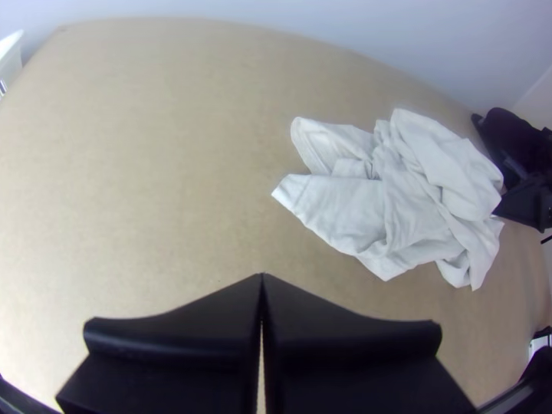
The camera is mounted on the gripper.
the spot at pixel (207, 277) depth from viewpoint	192 mm
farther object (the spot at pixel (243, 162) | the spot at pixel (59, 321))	the spot at pixel (243, 162)
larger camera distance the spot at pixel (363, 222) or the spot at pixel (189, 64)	the spot at pixel (189, 64)
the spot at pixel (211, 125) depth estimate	261 mm
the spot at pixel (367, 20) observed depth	489 mm
